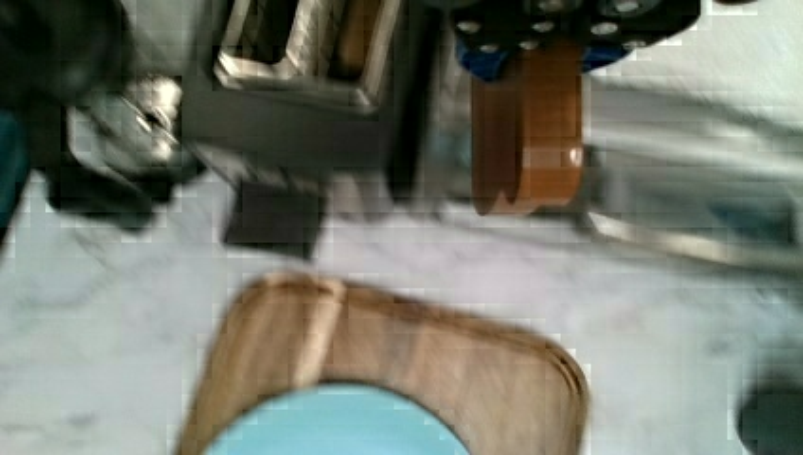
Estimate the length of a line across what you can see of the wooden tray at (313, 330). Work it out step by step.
Actual size: about 30.2 cm
Opposite edges: (207, 364), (576, 364)
Apparent size = 576 - 207 = 369 px
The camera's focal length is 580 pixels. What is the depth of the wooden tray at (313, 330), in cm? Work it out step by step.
Depth = focal length * actual size / apparent size = 580 * 30.2 / 369 = 47.5 cm
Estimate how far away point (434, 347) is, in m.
0.484
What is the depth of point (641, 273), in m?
0.511
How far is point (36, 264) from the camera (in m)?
0.504
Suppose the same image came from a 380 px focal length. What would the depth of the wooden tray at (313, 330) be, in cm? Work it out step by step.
Depth = focal length * actual size / apparent size = 380 * 30.2 / 369 = 31.1 cm
